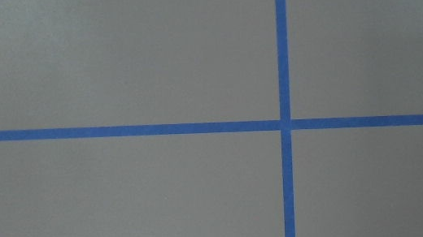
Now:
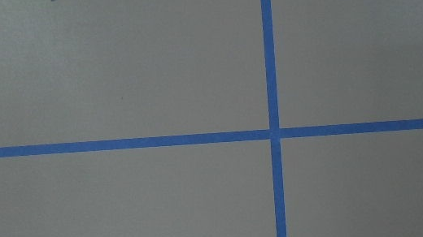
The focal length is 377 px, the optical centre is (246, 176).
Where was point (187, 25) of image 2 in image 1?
[196, 7]
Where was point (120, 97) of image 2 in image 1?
[124, 82]
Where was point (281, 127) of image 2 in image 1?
[292, 117]
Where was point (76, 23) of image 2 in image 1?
[77, 1]
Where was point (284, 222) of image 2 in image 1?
[292, 217]
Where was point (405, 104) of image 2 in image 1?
[421, 97]
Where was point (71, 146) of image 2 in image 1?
[72, 132]
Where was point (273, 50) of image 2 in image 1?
[286, 37]
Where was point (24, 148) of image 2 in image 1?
[22, 132]
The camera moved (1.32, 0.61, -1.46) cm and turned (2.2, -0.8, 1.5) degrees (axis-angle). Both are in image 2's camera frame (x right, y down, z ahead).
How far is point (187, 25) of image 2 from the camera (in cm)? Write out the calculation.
Match in image 1: (196, 7)
Lens distortion: small
With the camera's turn undone = (196, 7) rotated by (-2.2, 0.8, -1.5) degrees = (198, 26)
Parallax in x = 198 − 187 = 11 px
Pixels from centre = 198 − 246 = -48 px
Depth = (focal length × move right − pixels from centre × move ahead) ÷ parallax = (377 × 1.32 − (-48) × (-1.46)) ÷ 11 = (497.64 − 70.08) ÷ 11 = 427.56 ÷ 11 = 38.9 cm
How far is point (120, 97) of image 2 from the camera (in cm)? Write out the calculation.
Match in image 1: (124, 82)
Lens distortion: small
With the camera's turn undone = (124, 82) rotated by (-2.2, 0.8, -1.5) degrees = (129, 101)
Parallax in x = 129 − 120 = 9 px, too small to triangulate
Depth ≈ 38.7 cm
